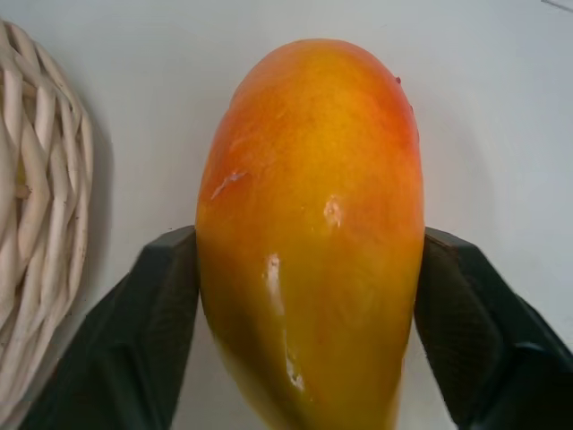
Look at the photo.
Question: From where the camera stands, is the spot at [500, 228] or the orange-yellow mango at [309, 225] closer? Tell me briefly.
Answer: Going with the orange-yellow mango at [309, 225].

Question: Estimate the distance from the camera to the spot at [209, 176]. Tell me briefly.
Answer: Close to 81mm.

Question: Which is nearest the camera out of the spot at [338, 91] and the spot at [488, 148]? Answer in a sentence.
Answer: The closer one is the spot at [338, 91].

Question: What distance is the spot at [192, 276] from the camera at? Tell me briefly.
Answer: Around 80mm.

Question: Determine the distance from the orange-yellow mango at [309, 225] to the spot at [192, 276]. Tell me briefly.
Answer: Somewhere around 31mm.

